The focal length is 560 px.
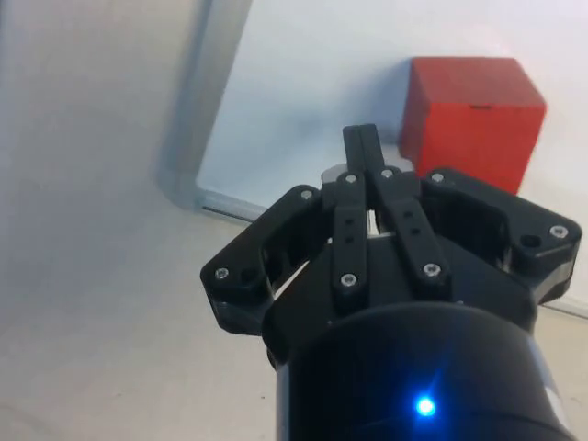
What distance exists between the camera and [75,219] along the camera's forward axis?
1.097 ft

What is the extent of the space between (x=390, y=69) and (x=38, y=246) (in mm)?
235

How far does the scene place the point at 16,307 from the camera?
1.244 ft

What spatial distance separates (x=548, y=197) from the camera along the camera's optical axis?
0.324 meters

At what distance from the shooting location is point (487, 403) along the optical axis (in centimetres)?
10.2

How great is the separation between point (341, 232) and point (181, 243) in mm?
208

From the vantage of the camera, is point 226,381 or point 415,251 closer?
point 415,251

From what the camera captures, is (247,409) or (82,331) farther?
(247,409)

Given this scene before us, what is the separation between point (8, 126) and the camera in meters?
0.297

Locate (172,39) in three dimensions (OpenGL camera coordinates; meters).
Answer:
(-0.059, 0.091, -0.268)

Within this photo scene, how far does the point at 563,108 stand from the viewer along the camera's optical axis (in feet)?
0.943

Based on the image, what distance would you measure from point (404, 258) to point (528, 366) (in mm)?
42

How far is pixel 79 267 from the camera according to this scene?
1.175 feet

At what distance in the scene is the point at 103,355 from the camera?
411 mm

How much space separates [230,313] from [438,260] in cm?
6.3

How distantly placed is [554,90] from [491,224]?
0.145 metres

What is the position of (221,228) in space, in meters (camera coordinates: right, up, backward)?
(-0.045, 0.001, -0.341)

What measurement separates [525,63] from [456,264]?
0.168 m

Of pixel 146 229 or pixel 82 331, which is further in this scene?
pixel 82 331

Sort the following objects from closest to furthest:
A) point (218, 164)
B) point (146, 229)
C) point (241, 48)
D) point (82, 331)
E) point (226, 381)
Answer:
point (241, 48), point (218, 164), point (146, 229), point (82, 331), point (226, 381)

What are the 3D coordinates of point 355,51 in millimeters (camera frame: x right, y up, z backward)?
(29, 86, -269)

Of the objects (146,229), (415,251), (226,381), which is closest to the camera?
(415,251)

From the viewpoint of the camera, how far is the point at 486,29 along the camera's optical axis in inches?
10.32
